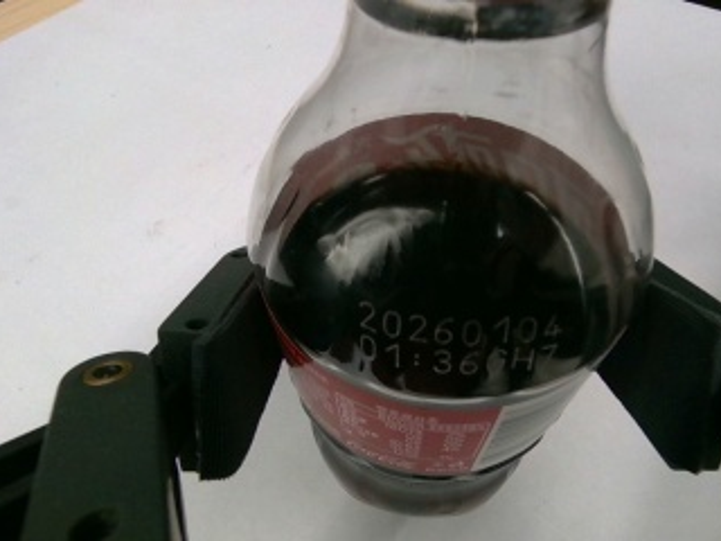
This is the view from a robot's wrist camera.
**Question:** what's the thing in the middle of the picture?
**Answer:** a bottle of dark liquid

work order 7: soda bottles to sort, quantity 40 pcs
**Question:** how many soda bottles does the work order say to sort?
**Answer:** 40 pcs

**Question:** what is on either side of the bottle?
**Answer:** black gripper fingers

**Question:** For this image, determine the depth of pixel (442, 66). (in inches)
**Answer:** 2.3 inches

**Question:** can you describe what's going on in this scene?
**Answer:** a clear bottle partly filled with dark liquid is held between two black gripper fingers. it has a red label with pale print and a date code on it. the surface behind it is plain white.

